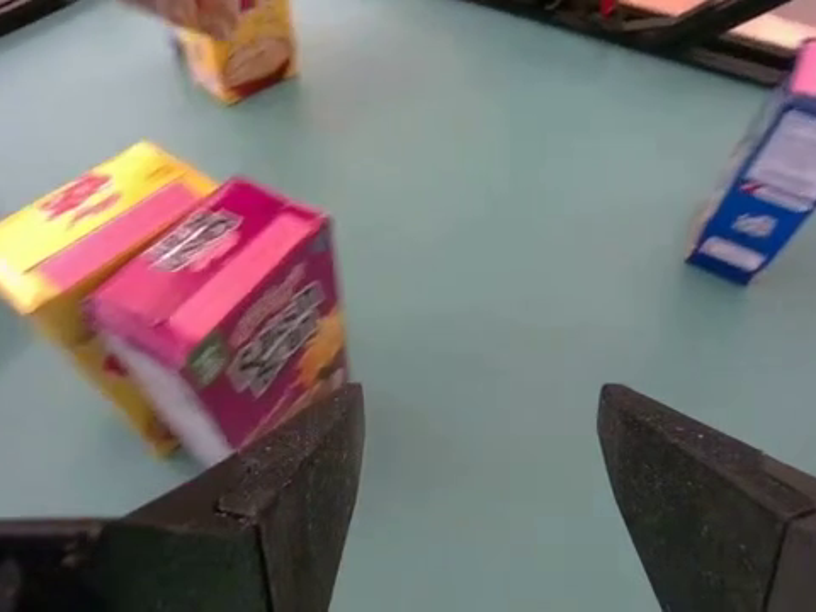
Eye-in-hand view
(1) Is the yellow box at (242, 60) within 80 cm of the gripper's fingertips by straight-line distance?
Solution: yes
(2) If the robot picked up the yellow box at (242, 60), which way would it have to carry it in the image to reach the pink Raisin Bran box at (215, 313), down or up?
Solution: down
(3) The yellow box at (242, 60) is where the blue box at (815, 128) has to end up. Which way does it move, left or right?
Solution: left
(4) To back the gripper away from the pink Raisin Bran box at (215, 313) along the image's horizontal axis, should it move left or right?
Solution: right
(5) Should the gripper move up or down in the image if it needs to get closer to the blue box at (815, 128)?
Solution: up
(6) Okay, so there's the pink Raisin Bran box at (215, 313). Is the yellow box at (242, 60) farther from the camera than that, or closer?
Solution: farther
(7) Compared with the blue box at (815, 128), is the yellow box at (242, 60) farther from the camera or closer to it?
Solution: farther
